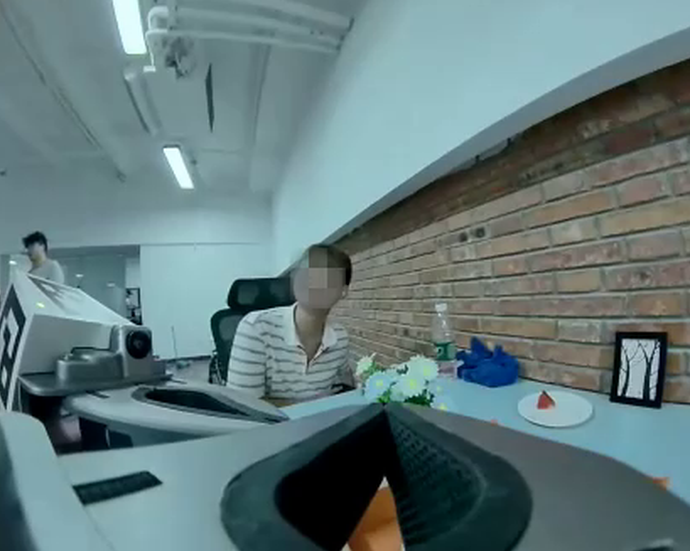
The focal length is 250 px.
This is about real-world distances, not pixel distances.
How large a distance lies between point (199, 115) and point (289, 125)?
106.3cm

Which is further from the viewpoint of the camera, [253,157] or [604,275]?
[253,157]

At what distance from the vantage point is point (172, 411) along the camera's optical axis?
0.292 feet

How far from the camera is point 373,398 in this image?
0.366 meters

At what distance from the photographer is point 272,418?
0.102 m

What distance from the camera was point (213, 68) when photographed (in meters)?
1.950

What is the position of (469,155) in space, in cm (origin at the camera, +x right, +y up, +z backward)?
(36.3, 36.4, -66.2)

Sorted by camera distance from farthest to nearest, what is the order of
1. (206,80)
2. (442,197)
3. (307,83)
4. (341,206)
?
(307,83)
(206,80)
(341,206)
(442,197)

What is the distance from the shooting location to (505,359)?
59.1 cm

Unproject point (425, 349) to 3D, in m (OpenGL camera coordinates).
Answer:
(0.327, -0.307, -0.984)

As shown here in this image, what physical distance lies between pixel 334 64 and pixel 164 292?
4.286 meters

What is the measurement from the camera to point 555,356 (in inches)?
19.15

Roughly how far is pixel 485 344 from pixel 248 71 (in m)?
2.908

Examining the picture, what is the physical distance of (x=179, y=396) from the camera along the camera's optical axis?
0.419 ft

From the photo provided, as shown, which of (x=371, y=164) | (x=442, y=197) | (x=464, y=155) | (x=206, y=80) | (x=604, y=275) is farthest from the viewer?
(x=206, y=80)

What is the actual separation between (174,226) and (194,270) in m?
0.884

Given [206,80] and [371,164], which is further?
[206,80]

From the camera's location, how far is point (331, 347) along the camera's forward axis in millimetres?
762

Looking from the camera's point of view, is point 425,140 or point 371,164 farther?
point 371,164

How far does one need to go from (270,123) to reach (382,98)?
2.376 meters

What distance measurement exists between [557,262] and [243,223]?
4.674 m

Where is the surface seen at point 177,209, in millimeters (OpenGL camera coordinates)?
(-3013, 1165, -4224)

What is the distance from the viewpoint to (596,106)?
0.346 m
